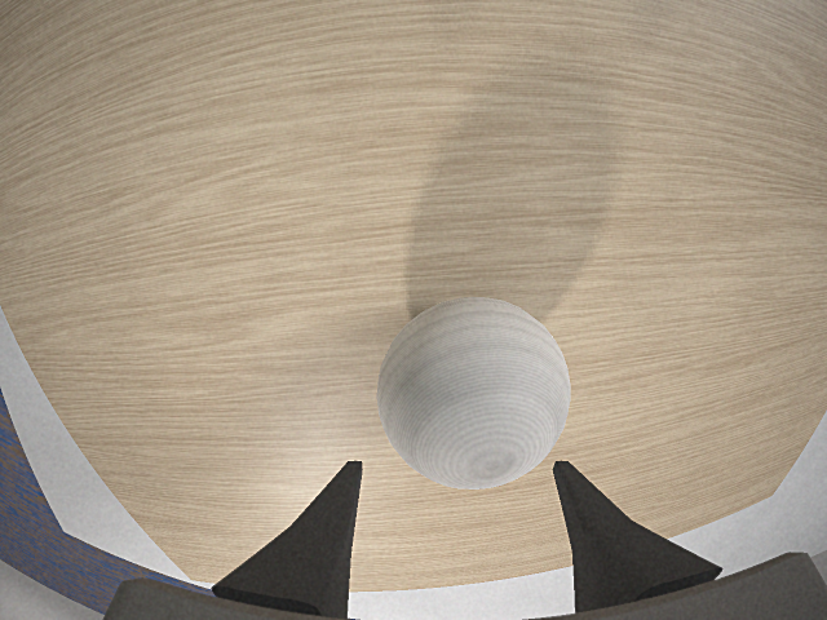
1. Tell me whether the jaws would still fall short of the spot at (x=323, y=253) once pushed 2.9 in along their axis.
no
2. To grab the spot at (x=0, y=382), do I steer left or right?
left
3. Is the spot at (x=403, y=159) less than 2 in from where the fingers end?
no
4. Relative to the gripper, how far over to the left or right is the ball?
0.1 in to the right
5. Would the hand remain short of the spot at (x=0, y=382) following a 0.8 in forward move along its axis?
yes
6. Report the horizontal and vertical correction that brings the gripper in line with the spot at (x=323, y=253).
1.6 in to the left and 1.3 in up
